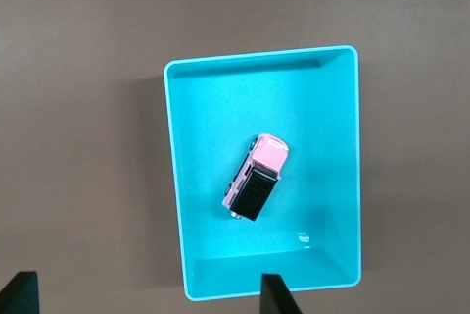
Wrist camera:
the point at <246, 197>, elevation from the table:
4.9 centimeters
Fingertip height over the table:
42.5 centimeters
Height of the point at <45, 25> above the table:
0.0 centimeters
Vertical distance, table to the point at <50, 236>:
0.0 centimeters
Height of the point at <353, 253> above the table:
9.2 centimeters
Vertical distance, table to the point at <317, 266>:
4.9 centimeters
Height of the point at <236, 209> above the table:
4.9 centimeters
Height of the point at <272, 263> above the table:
3.2 centimeters
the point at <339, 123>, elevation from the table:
5.9 centimeters
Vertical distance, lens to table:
57.9 centimeters
